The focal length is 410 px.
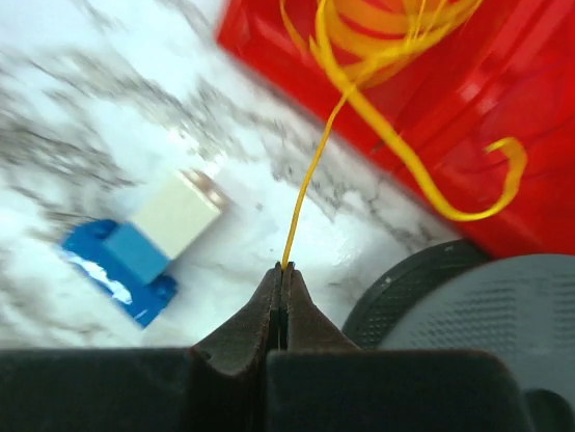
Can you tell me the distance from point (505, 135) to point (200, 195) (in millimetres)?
195

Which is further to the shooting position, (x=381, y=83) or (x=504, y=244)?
(x=381, y=83)

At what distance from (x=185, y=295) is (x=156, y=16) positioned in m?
0.168

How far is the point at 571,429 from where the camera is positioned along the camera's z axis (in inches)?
8.37

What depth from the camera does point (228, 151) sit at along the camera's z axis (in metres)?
0.251

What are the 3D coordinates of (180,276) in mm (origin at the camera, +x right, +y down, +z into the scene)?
(-67, 38, 254)

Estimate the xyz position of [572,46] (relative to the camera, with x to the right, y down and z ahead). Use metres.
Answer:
(0.182, -0.109, 0.254)

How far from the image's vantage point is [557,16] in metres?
0.177

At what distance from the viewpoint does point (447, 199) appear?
0.734 feet

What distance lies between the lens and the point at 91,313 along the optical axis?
9.94 inches

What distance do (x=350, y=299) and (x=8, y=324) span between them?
0.692 ft

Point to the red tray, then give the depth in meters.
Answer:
(549, 129), 0.258 meters

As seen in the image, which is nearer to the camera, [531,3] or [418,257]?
[531,3]

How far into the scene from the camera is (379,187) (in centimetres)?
25.9

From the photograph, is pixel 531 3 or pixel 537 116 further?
pixel 537 116

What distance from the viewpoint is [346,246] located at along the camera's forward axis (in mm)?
260

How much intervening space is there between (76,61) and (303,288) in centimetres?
20.7

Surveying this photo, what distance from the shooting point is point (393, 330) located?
197mm
